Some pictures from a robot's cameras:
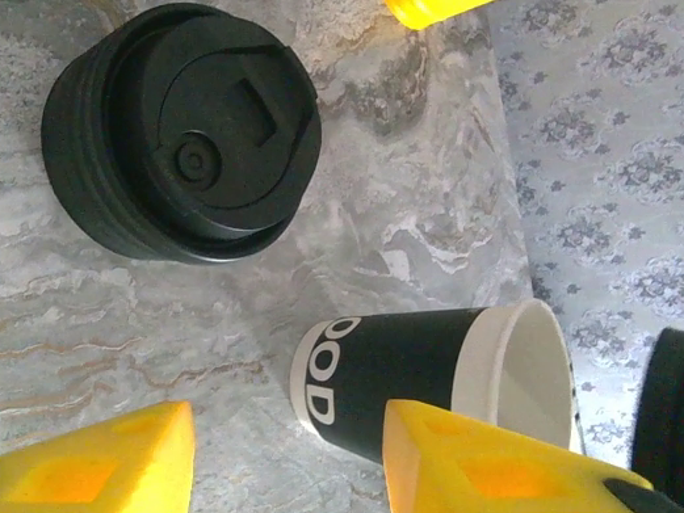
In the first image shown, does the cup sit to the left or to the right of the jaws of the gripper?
Right

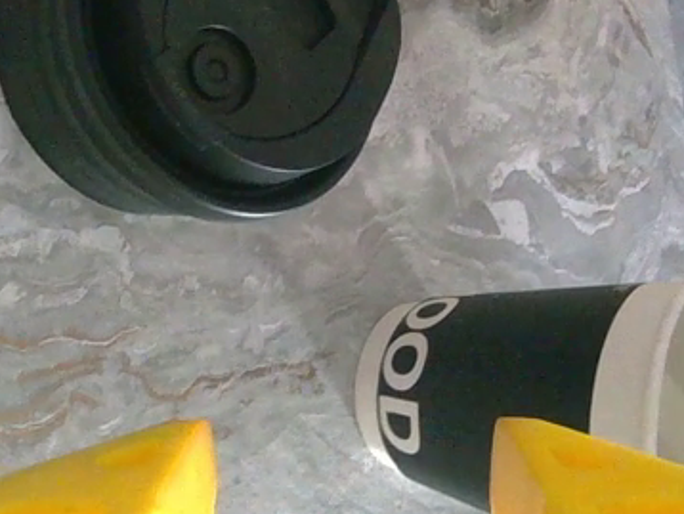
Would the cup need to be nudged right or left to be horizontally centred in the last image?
Left

